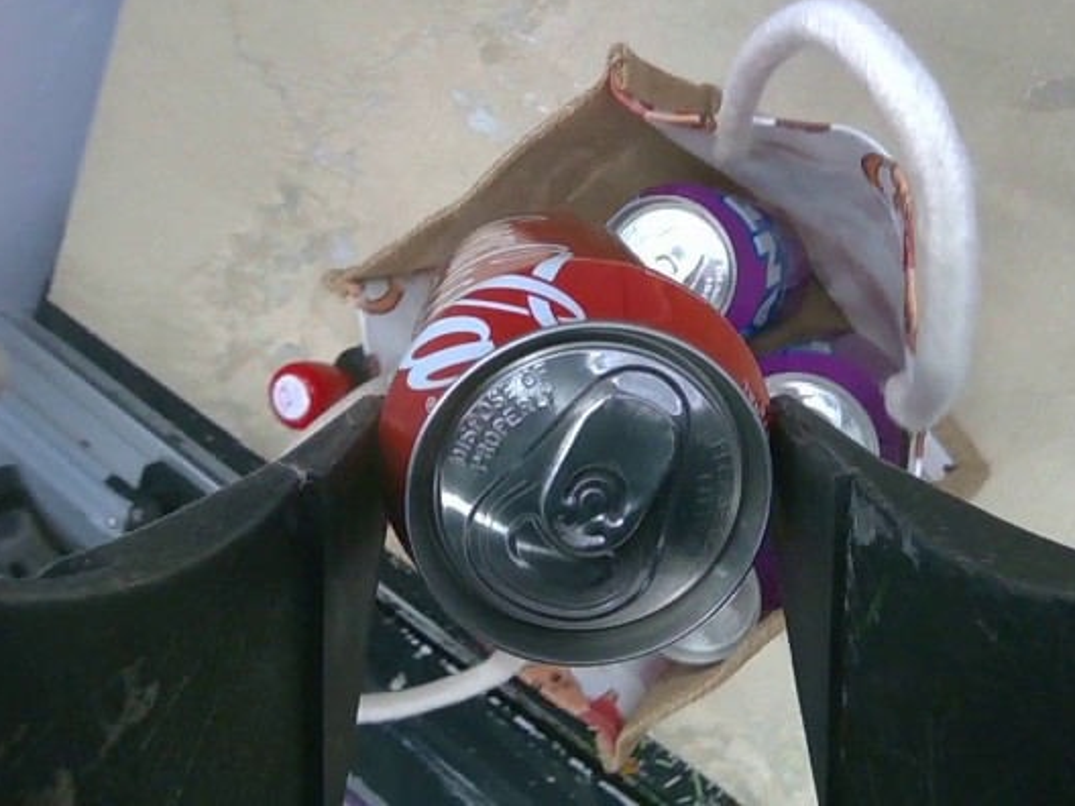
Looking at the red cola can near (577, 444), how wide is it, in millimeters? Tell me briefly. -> The red cola can near (577, 444) measures 62 millimeters across.
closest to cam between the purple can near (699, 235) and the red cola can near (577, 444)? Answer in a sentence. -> Of the purple can near (699, 235) and the red cola can near (577, 444), the one in front from the camera's view is the red cola can.
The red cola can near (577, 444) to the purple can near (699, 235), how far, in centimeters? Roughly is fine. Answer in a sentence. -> The red cola can near (577, 444) and the purple can near (699, 235) sit about 17 centimeters from each other.
